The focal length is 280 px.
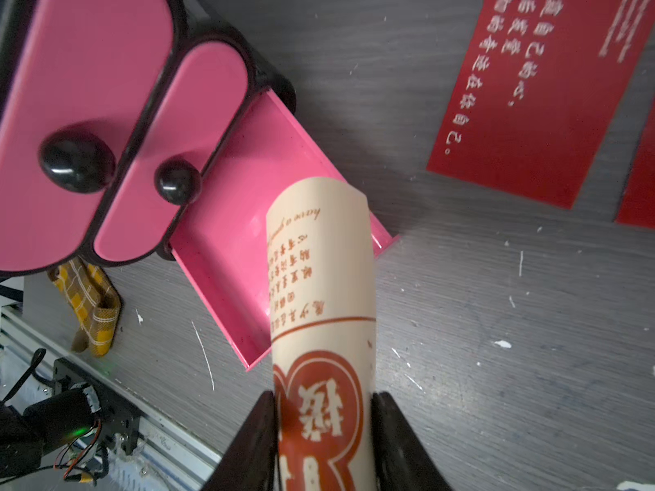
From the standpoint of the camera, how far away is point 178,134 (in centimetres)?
18.5

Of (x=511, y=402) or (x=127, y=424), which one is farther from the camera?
(x=127, y=424)

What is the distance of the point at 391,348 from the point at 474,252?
99 mm

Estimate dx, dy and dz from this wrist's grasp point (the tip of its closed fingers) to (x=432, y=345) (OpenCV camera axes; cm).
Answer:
(8.2, 2.4, 12.3)

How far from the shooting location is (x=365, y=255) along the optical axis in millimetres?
93

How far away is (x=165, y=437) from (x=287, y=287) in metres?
0.401

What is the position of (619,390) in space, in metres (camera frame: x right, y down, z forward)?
(0.186, 0.086, 0.169)

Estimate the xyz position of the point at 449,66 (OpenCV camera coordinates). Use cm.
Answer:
(9.2, -12.6, 20.6)

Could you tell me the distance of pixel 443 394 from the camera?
215mm

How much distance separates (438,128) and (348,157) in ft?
0.249

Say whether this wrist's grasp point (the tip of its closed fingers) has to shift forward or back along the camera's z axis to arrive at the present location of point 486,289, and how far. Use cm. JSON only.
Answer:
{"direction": "forward", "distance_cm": 10.5}

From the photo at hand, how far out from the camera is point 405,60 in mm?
220

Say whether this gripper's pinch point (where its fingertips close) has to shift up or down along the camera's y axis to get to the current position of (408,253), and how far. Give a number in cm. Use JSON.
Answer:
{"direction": "up", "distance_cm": 4.5}

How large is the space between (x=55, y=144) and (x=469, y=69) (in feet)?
0.840

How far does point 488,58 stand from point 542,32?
32 millimetres

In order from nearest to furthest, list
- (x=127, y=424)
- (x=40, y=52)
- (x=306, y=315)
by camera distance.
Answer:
(x=306, y=315), (x=40, y=52), (x=127, y=424)

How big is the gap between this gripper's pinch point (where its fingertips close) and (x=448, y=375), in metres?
0.157

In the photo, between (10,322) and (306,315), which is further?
(10,322)

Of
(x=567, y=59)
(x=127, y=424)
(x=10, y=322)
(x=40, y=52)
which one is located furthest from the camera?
(x=10, y=322)

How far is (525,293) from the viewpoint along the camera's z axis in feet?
0.621

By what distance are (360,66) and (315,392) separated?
0.243 m

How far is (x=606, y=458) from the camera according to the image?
173 millimetres

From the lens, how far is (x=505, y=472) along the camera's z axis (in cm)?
19.8

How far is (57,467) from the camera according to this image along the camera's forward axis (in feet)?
1.316

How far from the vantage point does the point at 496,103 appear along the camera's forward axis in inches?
7.62

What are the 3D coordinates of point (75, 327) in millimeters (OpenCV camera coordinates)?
(-403, 123, 448)

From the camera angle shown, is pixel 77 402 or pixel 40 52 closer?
pixel 40 52
